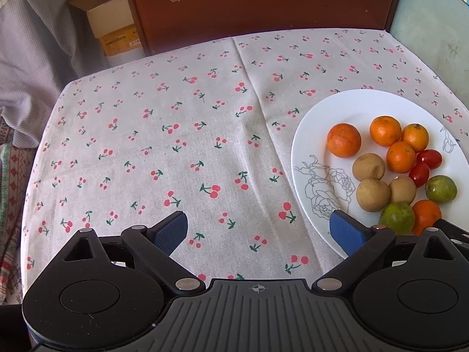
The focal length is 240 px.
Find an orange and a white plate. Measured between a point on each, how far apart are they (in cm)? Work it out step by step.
Orange: at (344, 138), depth ≈ 19.6 cm
White plate: at (326, 185), depth ≈ 19.1 cm
Difference across the image ≈ 4.2 cm
Depth difference = 19.6 - 19.1 = 0.5 cm
Straight-line distance = √(difference across the image² + depth difference²) = √(4.2² + 0.5²) = 4.2 cm
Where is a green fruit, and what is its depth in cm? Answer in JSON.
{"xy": [398, 217], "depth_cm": 15.0}
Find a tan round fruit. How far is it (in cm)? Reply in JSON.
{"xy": [369, 165], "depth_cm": 18.2}
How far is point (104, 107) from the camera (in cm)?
25.8
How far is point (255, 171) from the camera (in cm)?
20.9
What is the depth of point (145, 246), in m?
0.077
